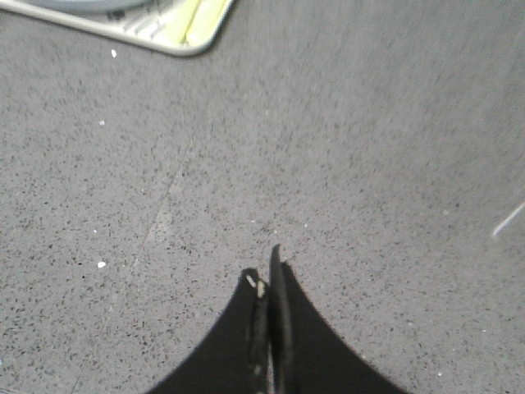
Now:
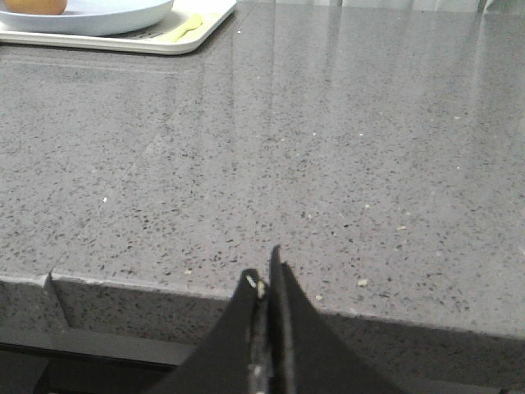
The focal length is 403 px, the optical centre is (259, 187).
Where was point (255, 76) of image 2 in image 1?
[264, 108]
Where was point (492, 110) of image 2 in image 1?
[483, 200]
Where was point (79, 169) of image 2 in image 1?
[88, 259]
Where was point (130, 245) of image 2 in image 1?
[131, 373]
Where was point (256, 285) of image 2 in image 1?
on the gripper
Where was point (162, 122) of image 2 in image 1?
[165, 187]
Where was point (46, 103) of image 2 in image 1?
[52, 139]
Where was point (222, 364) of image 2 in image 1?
on the gripper
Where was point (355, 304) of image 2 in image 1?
out of view
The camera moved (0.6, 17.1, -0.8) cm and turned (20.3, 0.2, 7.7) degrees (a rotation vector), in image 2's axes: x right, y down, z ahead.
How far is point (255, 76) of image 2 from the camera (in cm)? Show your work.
In image 1: (264, 108)
Lens distortion: small
With the camera's turn undone = (264, 108) rotated by (-20.3, -0.2, -7.7) degrees = (262, 252)
Shift in y = 252 − 76 = 176 px
Pixels from centre = 252 − 187 = 65 px
Depth = (focal length × move down − pixels from centre × move ahead) ÷ shift = (403 × 17.1 − 65 × (-0.8)) ÷ 176 = (6891.3 − (-52)) ÷ 176 = 6943.3 ÷ 176 = 39.5 cm
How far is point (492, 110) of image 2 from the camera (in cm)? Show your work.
In image 1: (483, 200)
Lens distortion: small
With the camera's turn undone = (483, 200) rotated by (-20.3, -0.2, -7.7) degrees = (505, 317)
Shift in y = 317 − 110 = 207 px
Pixels from centre = 317 − 187 = 130 px
Depth = (focal length × move down − pixels from centre × move ahead) ÷ shift = (403 × 17.1 − 130 × (-0.8)) ÷ 207 = (6891.3 − (-104)) ÷ 207 = 6995.3 ÷ 207 = 33.8 cm
